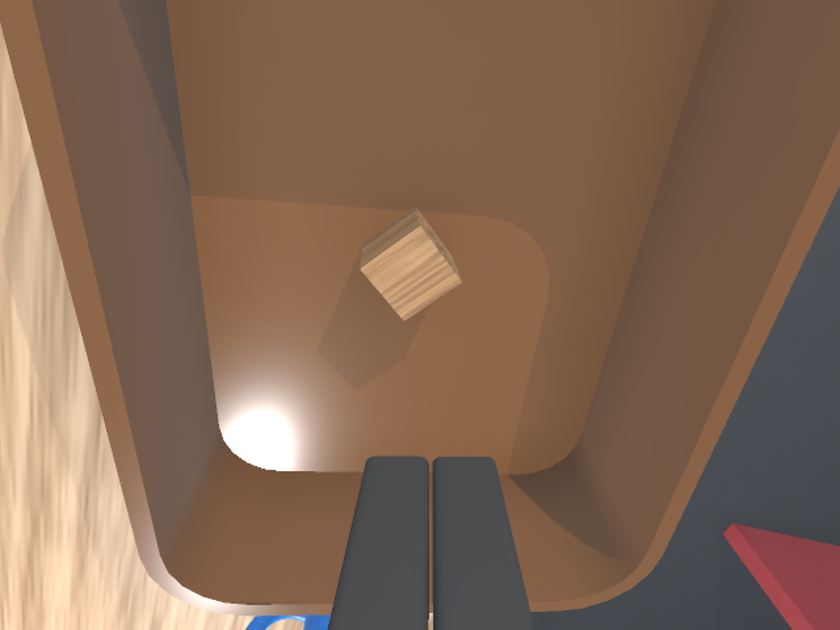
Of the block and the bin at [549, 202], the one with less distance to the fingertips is the block.
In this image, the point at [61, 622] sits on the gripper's left.
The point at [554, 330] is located 0.160 metres from the end effector's fingertips.
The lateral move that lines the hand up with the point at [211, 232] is 0.096 metres to the left.
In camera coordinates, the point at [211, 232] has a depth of 0.211 metres.
